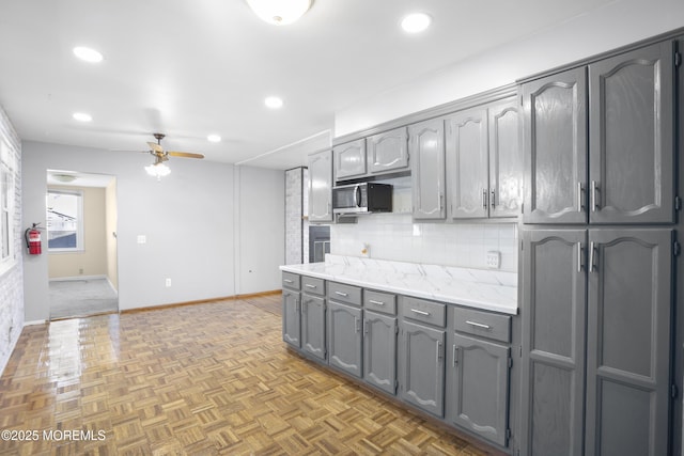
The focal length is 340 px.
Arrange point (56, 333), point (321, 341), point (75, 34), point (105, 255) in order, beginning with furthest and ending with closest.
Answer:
point (105, 255) → point (56, 333) → point (321, 341) → point (75, 34)

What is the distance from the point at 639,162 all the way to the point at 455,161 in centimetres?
108

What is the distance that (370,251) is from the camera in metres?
3.56

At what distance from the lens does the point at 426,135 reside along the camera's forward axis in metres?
2.63

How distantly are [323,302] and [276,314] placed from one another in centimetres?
242

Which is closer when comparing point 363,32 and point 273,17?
point 273,17

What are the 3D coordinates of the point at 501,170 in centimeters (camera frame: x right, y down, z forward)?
(103, -37, 221)

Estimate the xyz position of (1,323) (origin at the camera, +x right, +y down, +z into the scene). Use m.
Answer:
(-3.21, 0.90, 3.25)

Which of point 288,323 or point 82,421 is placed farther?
point 288,323

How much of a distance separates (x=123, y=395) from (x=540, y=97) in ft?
11.7

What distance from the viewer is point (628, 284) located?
1.51 metres

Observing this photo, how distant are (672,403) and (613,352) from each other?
25 centimetres

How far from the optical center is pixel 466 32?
216cm

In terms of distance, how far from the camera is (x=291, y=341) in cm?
358

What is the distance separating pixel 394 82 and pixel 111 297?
657cm

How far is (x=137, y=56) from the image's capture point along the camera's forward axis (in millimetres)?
2410

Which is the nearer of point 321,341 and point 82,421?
point 82,421

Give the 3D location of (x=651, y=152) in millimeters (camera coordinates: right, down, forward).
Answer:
(1308, -321, 1455)

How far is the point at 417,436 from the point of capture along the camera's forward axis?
2.20m

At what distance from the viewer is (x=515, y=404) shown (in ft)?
6.14

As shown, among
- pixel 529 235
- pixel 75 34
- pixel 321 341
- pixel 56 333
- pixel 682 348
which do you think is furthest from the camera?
pixel 56 333

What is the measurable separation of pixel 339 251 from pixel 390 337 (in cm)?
153

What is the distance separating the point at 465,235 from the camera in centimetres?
272
